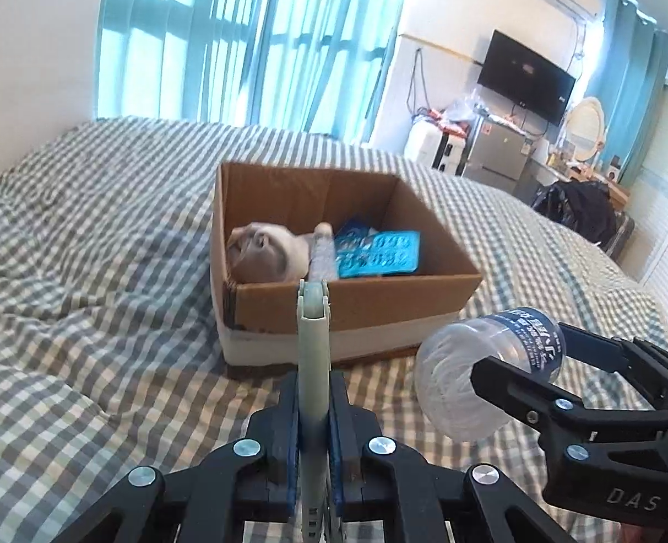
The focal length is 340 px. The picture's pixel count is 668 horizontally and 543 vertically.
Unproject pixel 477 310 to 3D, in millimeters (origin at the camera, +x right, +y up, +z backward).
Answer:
(182, -47, -400)

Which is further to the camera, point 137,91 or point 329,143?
point 137,91

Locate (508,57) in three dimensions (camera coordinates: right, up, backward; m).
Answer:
(1.179, 1.439, -1.705)

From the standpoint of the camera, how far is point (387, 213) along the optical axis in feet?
1.40

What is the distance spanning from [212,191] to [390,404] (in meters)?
0.35

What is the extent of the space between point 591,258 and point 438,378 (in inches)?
30.92

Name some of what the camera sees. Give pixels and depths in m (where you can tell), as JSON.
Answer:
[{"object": "pale green folding hanger", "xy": [314, 359]}, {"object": "dark bag", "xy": [576, 205], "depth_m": 1.209}, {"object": "checked bedspread", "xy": [47, 304], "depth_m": 0.249}, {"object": "small fridge", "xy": [493, 150], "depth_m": 1.816}, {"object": "open cardboard box", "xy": [350, 304], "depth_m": 0.236}, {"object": "TV", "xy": [526, 78], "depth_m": 1.770}]

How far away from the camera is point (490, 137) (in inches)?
69.92

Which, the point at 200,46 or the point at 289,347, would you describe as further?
the point at 200,46

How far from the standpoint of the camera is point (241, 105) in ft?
6.90

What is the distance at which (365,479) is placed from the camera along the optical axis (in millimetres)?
68

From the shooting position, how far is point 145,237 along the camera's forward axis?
337mm

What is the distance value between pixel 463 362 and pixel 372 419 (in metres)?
0.08

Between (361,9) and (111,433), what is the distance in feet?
8.21

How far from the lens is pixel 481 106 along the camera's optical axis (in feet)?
6.08

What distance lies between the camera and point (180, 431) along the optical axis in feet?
0.68

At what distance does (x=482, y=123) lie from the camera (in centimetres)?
173.9

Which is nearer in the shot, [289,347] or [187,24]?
[289,347]
